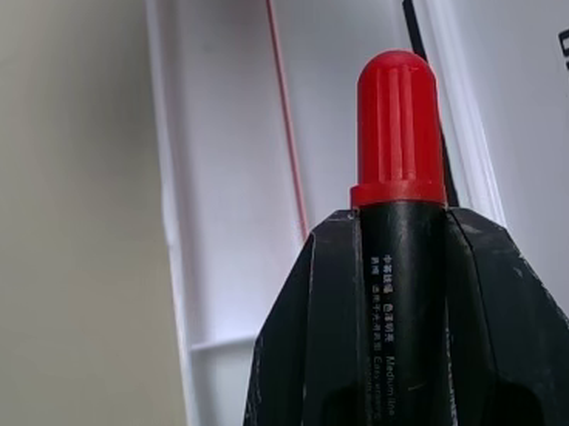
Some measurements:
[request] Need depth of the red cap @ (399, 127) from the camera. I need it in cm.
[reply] 12.4 cm.
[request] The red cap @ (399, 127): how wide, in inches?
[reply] 0.7 in.
